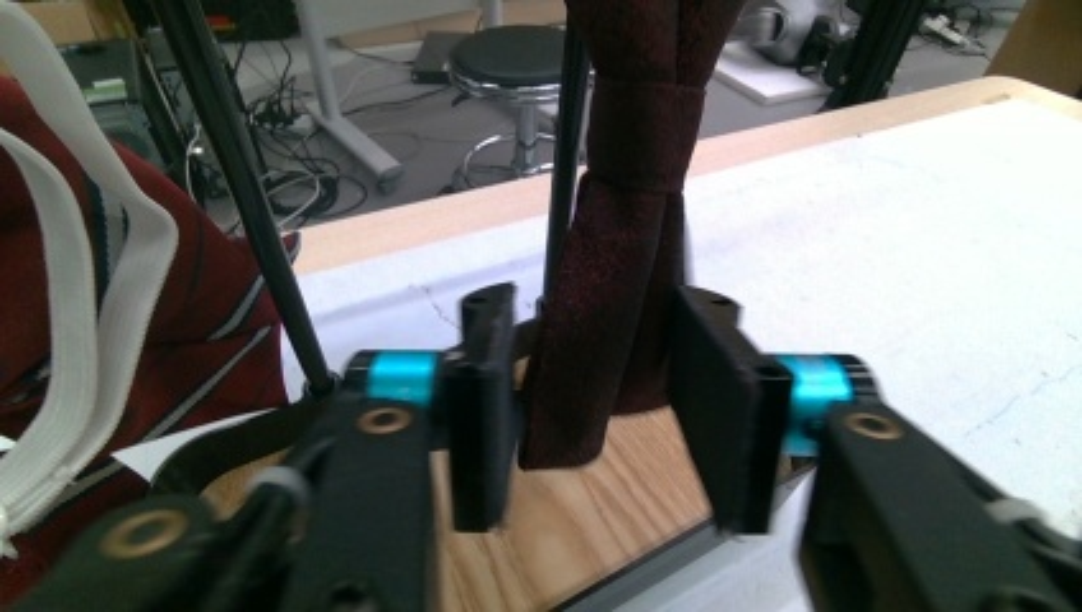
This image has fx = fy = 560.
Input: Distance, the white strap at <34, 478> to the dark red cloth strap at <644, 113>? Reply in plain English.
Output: About 12.9 cm, straight-line.
